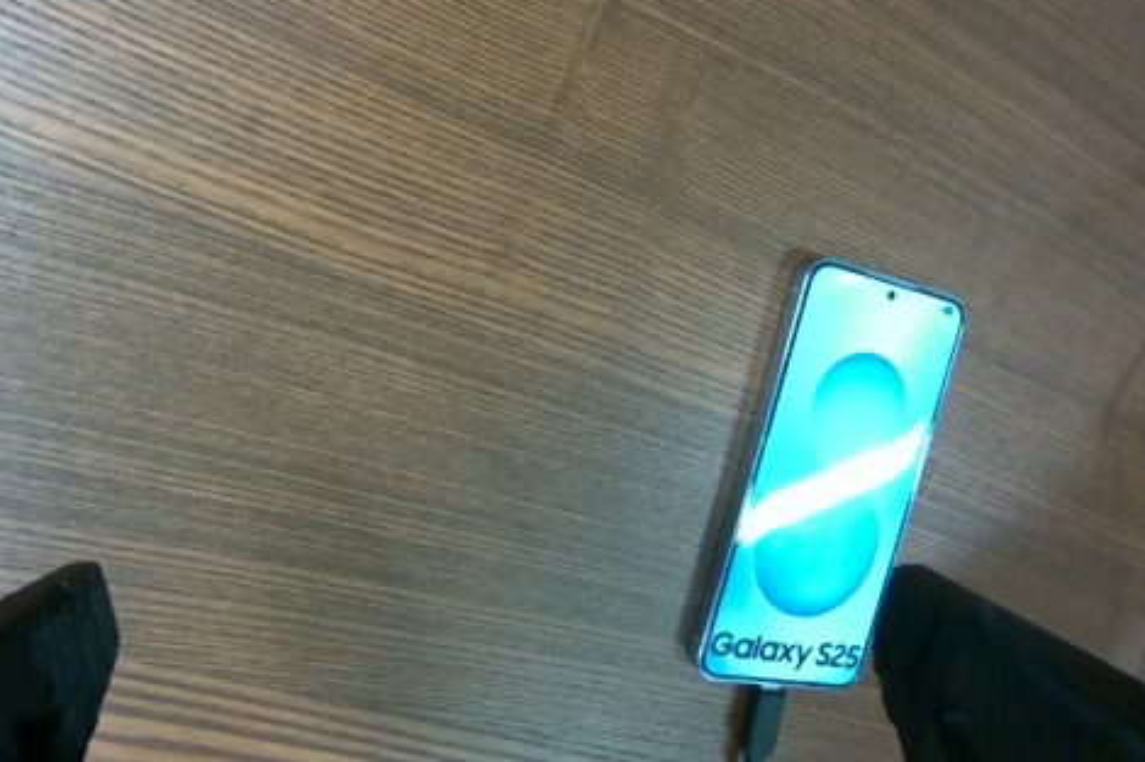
Query: Give an estimate of the overall length of the phone. A rough figure will do. Tell me briefly.
Result: 15 cm or so.
Query: camera to the phone distance pls
A rough figure will do. Tell me briefly.
Result: About 27 cm.
